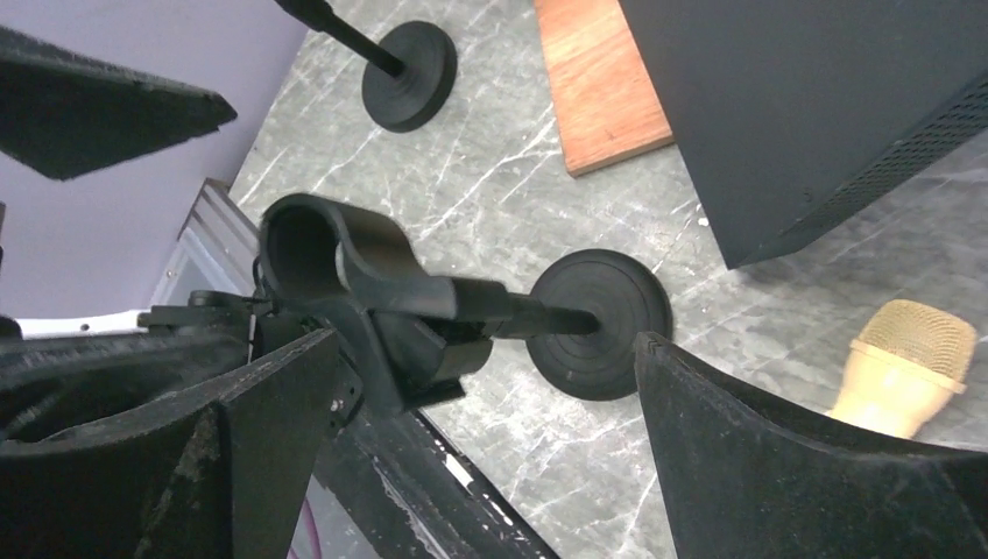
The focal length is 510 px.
Operator: To approach the cream microphone @ (x=914, y=344), should a gripper at the image's centre head left or right in the picture?
Robot: right
Operator: With x increasing rightward, is the step dx from the image centre to the cream microphone @ (x=914, y=344) positive?
Robot: yes
